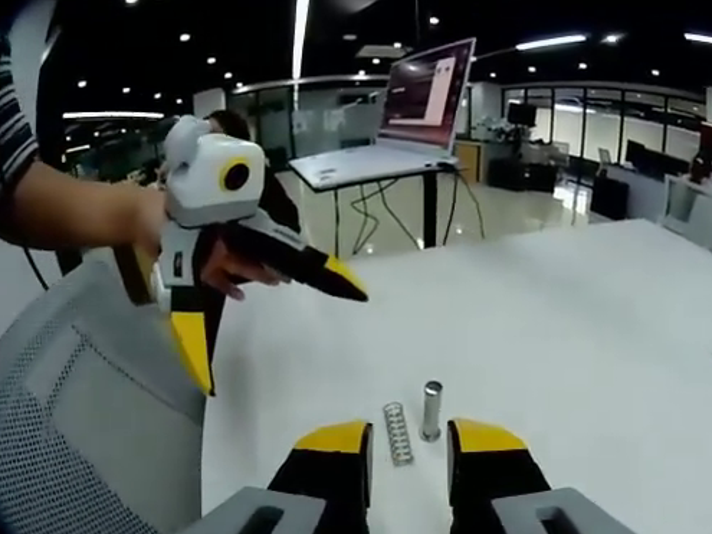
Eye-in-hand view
**The point at 647,193 is how far from the camera? I need it in cm. Digits only.**
249.9

**Can you tell how far the point at 410,105 is from the camera? I need it in cm. Digits only.**
61.4

**Length of the straight line joining the point at 404,304 and the point at 491,386? I need it in cm. Digits only.**
16.4

**Tell me which of the point at 491,386 and the point at 404,304 is more distant from the lens.**
point at 404,304

**The point at 607,131 is further than the point at 406,524 by how much? I need it in cm. Digits only.**
333.3

